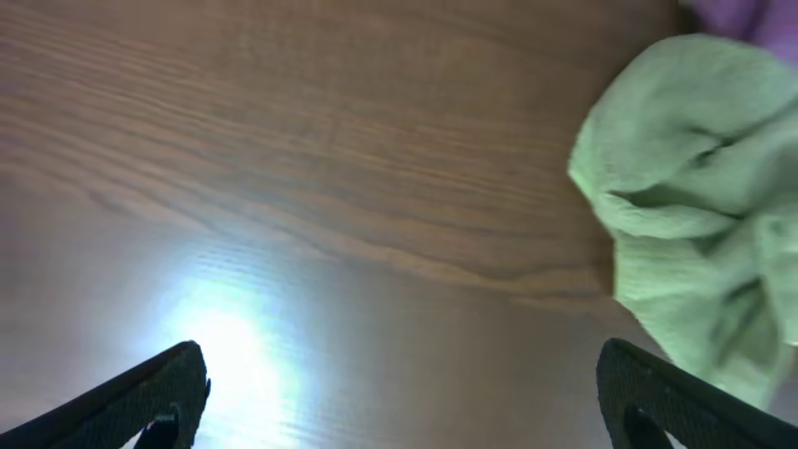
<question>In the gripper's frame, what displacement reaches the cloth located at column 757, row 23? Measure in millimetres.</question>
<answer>right: 249mm, up: 81mm and forward: 241mm</answer>
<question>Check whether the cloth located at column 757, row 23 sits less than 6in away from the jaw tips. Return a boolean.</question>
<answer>false</answer>
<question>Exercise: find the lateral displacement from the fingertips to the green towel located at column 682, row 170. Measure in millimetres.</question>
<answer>right: 204mm</answer>
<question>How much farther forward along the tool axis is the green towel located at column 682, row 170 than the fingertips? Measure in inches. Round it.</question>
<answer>8in</answer>
